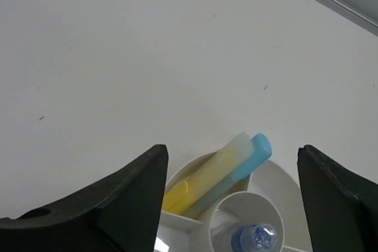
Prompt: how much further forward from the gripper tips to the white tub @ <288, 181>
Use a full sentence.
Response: Only counting the approach direction, the white tub @ <288, 181> is forward of the fingertip plane by 6.7 centimetres.

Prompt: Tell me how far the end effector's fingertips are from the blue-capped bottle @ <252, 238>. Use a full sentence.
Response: The blue-capped bottle @ <252, 238> is located 9.6 centimetres from the end effector's fingertips.

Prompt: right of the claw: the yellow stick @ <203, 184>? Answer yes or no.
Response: no

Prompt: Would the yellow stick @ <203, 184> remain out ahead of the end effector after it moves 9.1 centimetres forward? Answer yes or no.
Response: no

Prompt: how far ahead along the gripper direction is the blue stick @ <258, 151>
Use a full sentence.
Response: Along the tool axis, the blue stick @ <258, 151> sits beyond the tool tip by 7.1 centimetres.

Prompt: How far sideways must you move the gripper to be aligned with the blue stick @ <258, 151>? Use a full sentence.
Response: In the left-right direction, the blue stick @ <258, 151> is displaced from the claw by 2.0 centimetres to the right.

